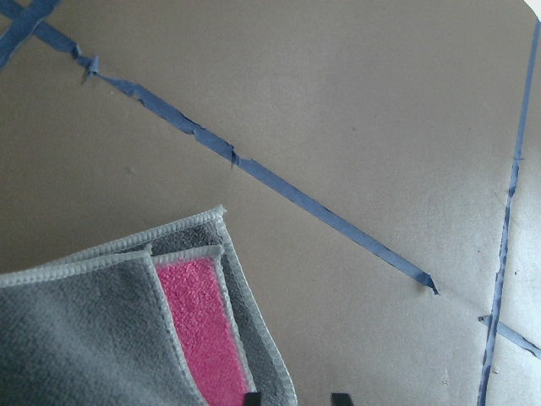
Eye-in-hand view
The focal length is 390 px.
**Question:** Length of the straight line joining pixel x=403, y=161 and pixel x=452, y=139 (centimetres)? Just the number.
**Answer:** 7.3

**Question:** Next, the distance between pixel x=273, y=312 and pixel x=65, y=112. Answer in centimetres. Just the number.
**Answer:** 15.9

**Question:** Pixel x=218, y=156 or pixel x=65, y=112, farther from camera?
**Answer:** pixel x=218, y=156

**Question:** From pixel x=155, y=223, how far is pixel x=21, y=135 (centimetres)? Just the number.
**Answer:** 7.6

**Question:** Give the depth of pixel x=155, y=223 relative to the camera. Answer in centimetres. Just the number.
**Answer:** 21.3

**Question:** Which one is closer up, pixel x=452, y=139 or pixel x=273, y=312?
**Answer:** pixel x=273, y=312

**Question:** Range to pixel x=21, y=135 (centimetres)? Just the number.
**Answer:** 18.9

